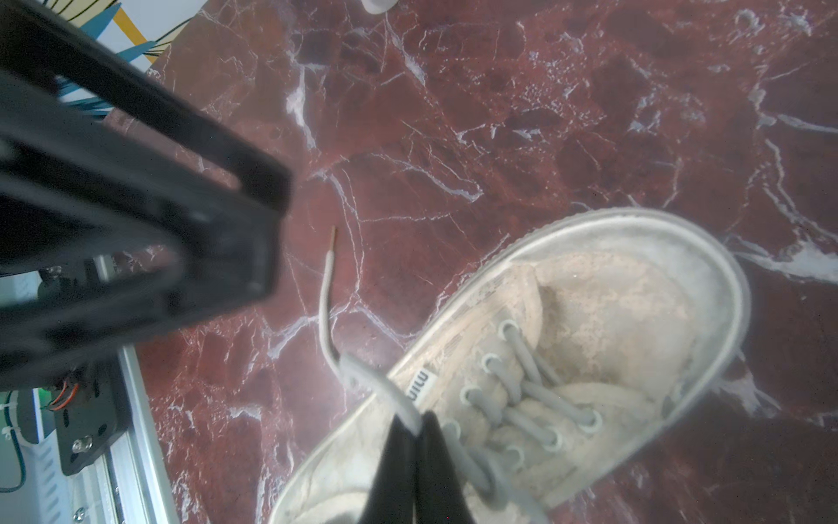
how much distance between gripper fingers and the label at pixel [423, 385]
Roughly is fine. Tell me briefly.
About 3 cm straight-line.

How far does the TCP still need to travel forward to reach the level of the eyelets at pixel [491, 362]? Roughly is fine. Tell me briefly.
Looks like 3 cm.

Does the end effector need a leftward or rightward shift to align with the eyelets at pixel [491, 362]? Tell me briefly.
Going by the photo, right.

